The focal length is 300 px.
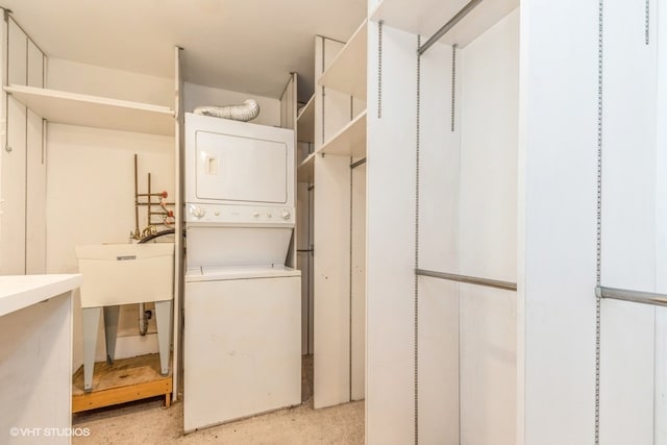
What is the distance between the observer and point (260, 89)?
2779 mm

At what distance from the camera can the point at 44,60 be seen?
7.35 feet

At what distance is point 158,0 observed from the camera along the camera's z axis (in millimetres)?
1724

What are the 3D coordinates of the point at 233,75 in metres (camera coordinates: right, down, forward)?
(-0.84, -1.24, 2.55)

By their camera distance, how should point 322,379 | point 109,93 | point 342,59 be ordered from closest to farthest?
point 342,59 < point 322,379 < point 109,93

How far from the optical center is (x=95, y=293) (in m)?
1.92

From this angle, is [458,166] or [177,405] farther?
[177,405]

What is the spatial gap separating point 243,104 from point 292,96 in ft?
1.63

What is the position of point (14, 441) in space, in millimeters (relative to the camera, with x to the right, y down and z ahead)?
(-981, 672, 931)

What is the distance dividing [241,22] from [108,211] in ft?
5.85

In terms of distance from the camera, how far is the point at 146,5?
5.77ft

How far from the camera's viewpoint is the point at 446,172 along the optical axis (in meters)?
1.41

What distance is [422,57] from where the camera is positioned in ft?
4.54

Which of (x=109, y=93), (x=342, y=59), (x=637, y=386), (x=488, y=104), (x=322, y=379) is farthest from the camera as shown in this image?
(x=109, y=93)

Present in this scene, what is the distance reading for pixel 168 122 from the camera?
2330mm

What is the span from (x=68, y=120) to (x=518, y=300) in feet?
9.97

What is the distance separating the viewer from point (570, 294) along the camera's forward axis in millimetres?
754

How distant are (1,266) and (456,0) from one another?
2709 mm

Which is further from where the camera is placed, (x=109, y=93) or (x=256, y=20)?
(x=109, y=93)

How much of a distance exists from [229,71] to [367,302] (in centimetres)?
222

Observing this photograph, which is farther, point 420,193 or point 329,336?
point 329,336

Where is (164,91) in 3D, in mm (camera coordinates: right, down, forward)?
(-1455, -1129, 2604)

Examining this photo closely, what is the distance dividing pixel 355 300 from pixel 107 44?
252 centimetres
